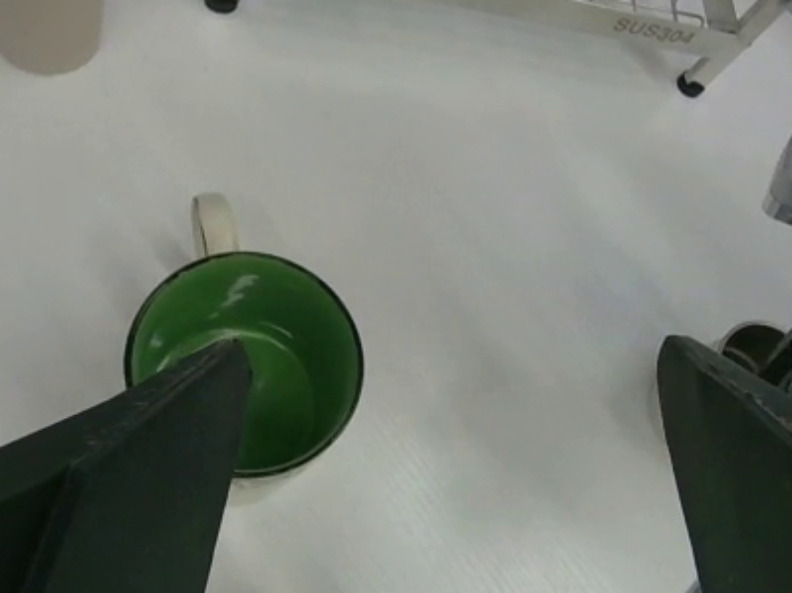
[request] In standard image coordinates, is the x value of the glossy green-lined mug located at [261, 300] greater than half the image width?
[reply] no
[request] Swinging the camera left or right would put the glossy green-lined mug farther from the centre of view. Which is it?
[reply] right
